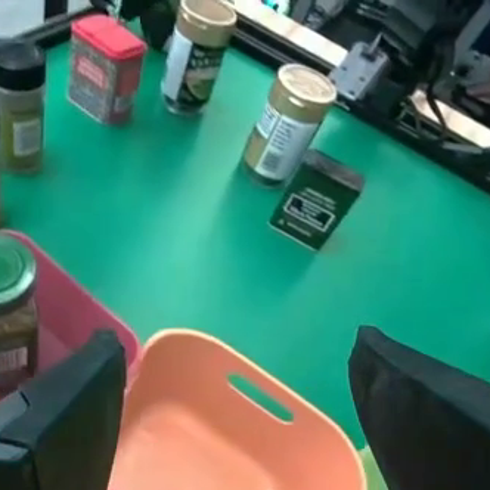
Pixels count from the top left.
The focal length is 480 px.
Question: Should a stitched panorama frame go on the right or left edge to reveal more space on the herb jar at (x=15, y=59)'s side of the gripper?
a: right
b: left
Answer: b

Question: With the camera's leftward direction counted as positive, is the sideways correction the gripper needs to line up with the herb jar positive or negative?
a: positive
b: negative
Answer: a

